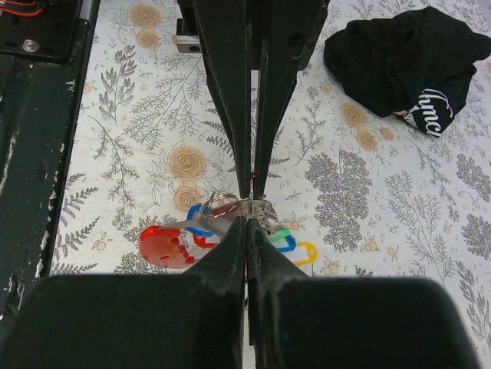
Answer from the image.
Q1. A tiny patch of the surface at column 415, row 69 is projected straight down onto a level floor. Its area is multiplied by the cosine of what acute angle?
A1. 17 deg.

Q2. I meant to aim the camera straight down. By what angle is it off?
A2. 27 deg.

